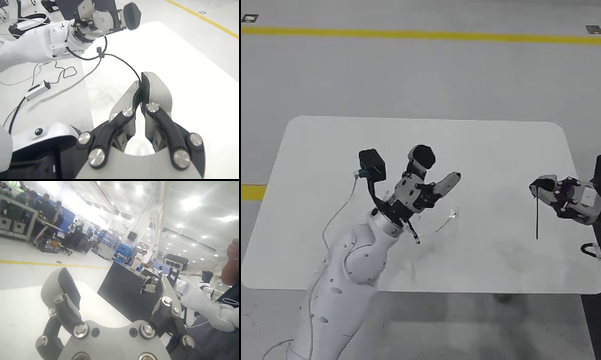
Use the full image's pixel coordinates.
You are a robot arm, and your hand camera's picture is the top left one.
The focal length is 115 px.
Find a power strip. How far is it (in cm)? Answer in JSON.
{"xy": [38, 88], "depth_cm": 141.4}
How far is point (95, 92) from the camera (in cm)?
49.9
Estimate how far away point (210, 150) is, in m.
0.330
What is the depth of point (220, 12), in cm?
247.7
